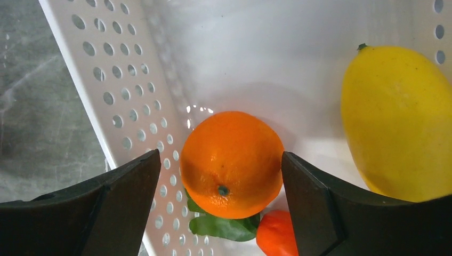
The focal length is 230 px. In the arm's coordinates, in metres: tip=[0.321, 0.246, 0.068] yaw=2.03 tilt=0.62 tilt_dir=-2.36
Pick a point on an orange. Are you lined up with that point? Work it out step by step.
Orange: at (231, 154)
Going straight down, the gripper lands at: (221, 156)
Gap right in the image: about 0.010 m
Gap up in the image: about 0.007 m
Image right, in the arm's axes = (cos(yaw), sin(yaw)) = (cos(2.03), sin(2.03)) = (-0.443, 0.896)
Image up, in the arm's axes = (-sin(yaw), cos(yaw)) = (-0.896, -0.443)
Move = gap right * image right + gap up * image up = 0.010 * (-0.443, 0.896) + 0.007 * (-0.896, -0.443) = (-0.011, 0.006) m
New position = tip + move = (0.321, 0.246) + (-0.011, 0.006) = (0.310, 0.252) m
Distance to move = sqrt((-0.011)^2 + 0.006^2) = 0.013 m
Lined up (within 0.02 m)? 0.013 < 0.02, so yes
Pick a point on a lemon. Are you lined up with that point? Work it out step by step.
Lemon: at (396, 97)
Going straight down, the gripper lands at: (221, 156)
Gap right in the image: about 0.096 m
Gap up in the image: about 0.039 m
Image right, in the arm's axes = (cos(yaw), sin(yaw)) = (cos(2.03), sin(2.03)) = (-0.443, 0.896)
Image up, in the arm's axes = (-sin(yaw), cos(yaw)) = (-0.896, -0.443)
Move = gap right * image right + gap up * image up = 0.096 * (-0.443, 0.896) + 0.039 * (-0.896, -0.443) = (-0.077, 0.069) m
New position = tip + move = (0.321, 0.246) + (-0.077, 0.069) = (0.244, 0.315) m
Distance to move = sqrt((-0.077)^2 + 0.069^2) = 0.103 m
Lined up (within 0.02 m)? 0.103 >= 0.02, so no
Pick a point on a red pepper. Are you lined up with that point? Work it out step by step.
Red pepper: at (275, 237)
Going straight down, the gripper lands at: (221, 156)
Gap right in the image: about 0.037 m
Gap up in the image: about -0.073 m
Image right, in the arm's axes = (cos(yaw), sin(yaw)) = (cos(2.03), sin(2.03)) = (-0.443, 0.896)
Image up, in the arm's axes = (-sin(yaw), cos(yaw)) = (-0.896, -0.443)
Move = gap right * image right + gap up * image up = 0.037 * (-0.443, 0.896) + (-0.073) * (-0.896, -0.443) = (0.049, 0.065) m
New position = tip + move = (0.321, 0.246) + (0.049, 0.065) = (0.370, 0.311) m
Distance to move = sqrt(0.049^2 + 0.065^2) = 0.081 m
Lined up (within 0.02 m)? 0.081 >= 0.02, so no
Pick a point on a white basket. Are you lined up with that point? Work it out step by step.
White basket: at (251, 56)
Going straight down, the gripper lands at: (221, 156)
Gap right in the image: about 0.010 m
Gap up in the image: about 0.062 m
Image right, in the arm's axes = (cos(yaw), sin(yaw)) = (cos(2.03), sin(2.03)) = (-0.443, 0.896)
Image up, in the arm's axes = (-sin(yaw), cos(yaw)) = (-0.896, -0.443)
Move = gap right * image right + gap up * image up = 0.010 * (-0.443, 0.896) + 0.062 * (-0.896, -0.443) = (-0.060, -0.019) m
New position = tip + move = (0.321, 0.246) + (-0.060, -0.019) = (0.261, 0.227) m
Distance to move = sqrt((-0.060)^2 + (-0.019)^2) = 0.063 m
Lined up (within 0.02 m)? 0.063 >= 0.02, so no
